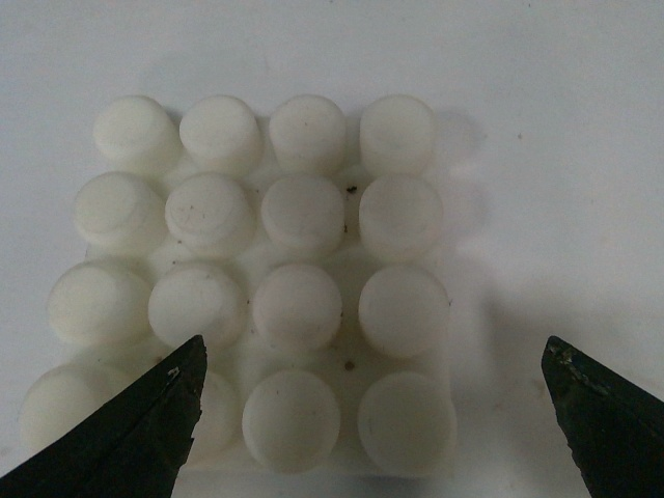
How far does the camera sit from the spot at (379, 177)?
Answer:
approximately 0.132 m
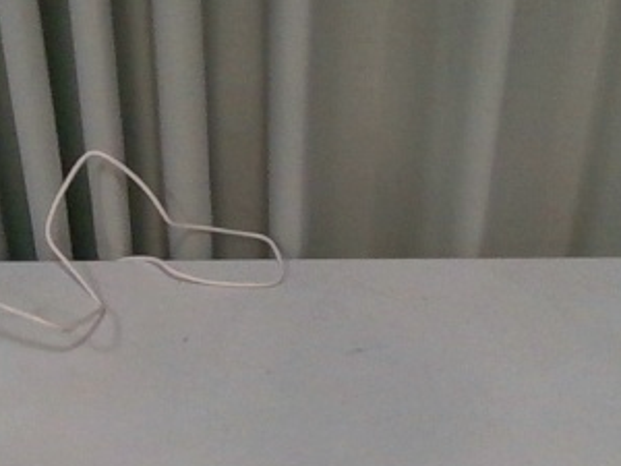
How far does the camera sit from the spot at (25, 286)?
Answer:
approximately 0.555 m
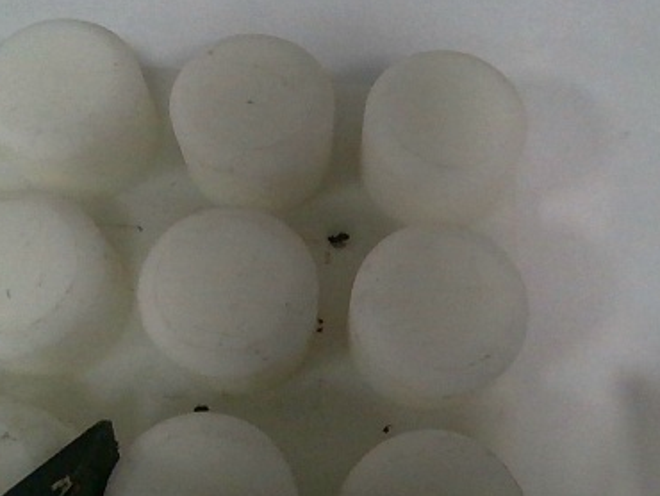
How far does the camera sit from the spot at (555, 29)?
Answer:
approximately 0.142 m
